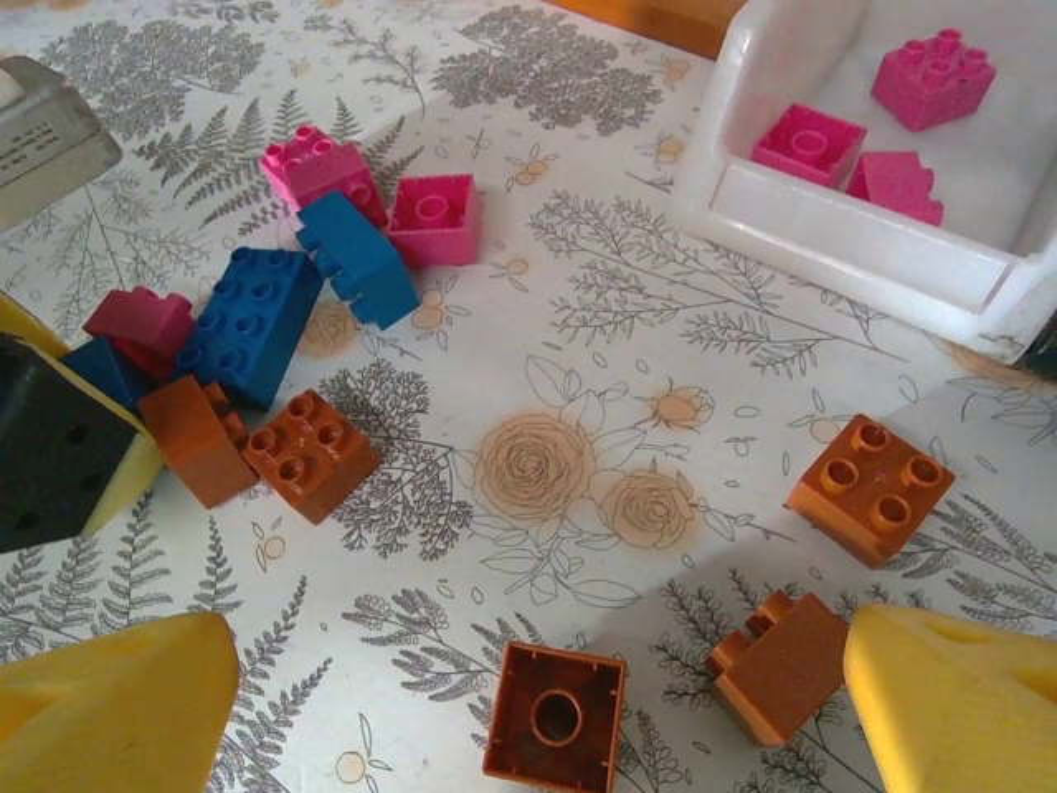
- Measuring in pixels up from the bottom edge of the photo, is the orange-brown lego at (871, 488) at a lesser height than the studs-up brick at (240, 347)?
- yes
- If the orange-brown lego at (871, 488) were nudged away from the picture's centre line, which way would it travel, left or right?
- right
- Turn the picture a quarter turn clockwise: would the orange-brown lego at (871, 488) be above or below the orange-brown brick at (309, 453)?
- below
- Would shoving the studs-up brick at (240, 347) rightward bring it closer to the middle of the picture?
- yes
